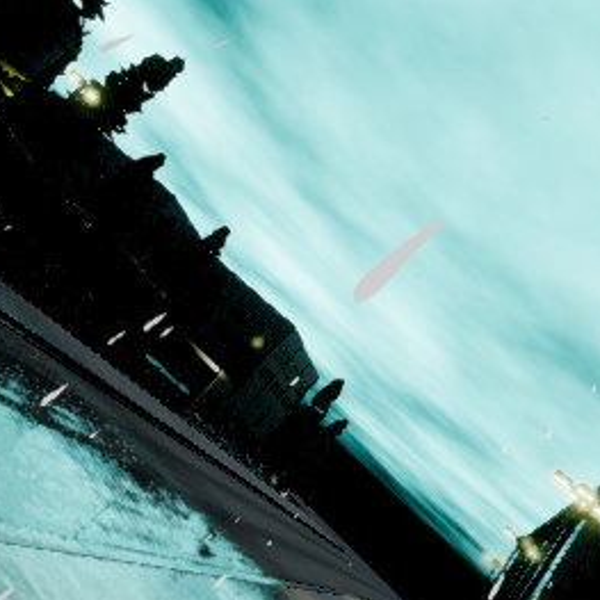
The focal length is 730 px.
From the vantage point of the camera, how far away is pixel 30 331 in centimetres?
2773

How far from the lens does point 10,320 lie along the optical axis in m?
26.4

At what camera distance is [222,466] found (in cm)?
5492

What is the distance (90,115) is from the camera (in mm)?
47475

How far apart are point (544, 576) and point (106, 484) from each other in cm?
4937

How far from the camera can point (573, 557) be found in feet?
166

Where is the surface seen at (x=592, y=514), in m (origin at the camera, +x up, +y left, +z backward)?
(-12.96, -18.97, -50.27)

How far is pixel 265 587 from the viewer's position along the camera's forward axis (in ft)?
80.9

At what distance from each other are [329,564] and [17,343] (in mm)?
48185

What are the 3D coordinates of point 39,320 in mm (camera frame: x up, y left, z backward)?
(-403, 11137, -33092)

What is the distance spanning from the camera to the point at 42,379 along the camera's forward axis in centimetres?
2336

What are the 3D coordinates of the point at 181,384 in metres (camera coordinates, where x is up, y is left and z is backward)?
(-5.51, 8.83, -58.81)

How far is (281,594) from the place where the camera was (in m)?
26.4

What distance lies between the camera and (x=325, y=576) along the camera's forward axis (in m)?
53.0
